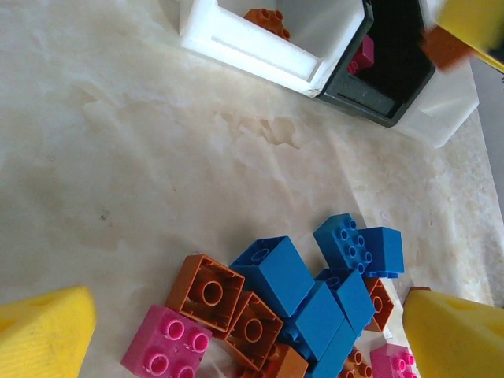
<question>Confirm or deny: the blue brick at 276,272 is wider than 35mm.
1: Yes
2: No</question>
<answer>1</answer>
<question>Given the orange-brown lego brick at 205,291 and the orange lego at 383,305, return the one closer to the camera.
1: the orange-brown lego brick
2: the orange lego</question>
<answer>1</answer>
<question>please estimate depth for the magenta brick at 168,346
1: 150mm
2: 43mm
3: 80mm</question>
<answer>1</answer>
